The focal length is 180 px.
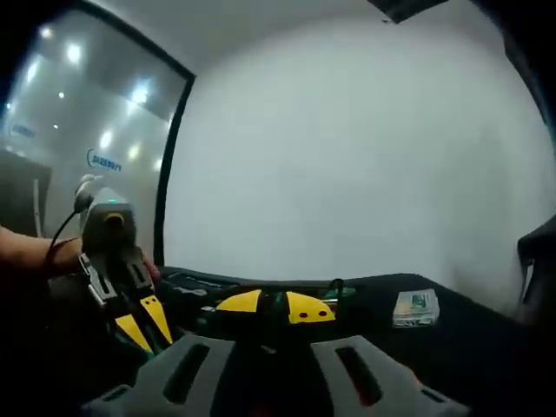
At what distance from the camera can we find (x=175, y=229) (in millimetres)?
922

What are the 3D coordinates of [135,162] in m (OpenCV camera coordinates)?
(-0.839, -0.264, 0.834)

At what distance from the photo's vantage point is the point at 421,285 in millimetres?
292

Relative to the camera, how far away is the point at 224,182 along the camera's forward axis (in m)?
0.824

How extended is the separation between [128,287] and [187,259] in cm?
79.0

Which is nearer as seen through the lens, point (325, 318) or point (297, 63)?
point (325, 318)

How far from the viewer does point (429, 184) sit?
0.481 m

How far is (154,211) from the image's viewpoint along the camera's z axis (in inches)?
37.75

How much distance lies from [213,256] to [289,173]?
0.501m

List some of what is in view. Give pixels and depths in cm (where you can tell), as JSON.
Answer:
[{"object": "small box", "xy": [416, 306], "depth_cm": 18.3}, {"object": "dark tabletop", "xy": [469, 334]}]

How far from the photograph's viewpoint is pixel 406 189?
1.706 feet

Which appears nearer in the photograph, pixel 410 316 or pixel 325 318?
pixel 325 318

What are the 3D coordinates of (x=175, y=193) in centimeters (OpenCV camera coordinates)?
(-60.7, -8.3, 97.6)

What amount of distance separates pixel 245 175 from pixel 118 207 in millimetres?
662

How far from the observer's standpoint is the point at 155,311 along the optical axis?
0.133m

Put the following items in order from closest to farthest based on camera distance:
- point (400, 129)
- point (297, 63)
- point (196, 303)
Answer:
point (196, 303) → point (400, 129) → point (297, 63)

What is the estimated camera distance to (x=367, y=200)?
0.573 m

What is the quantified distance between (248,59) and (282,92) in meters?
0.552
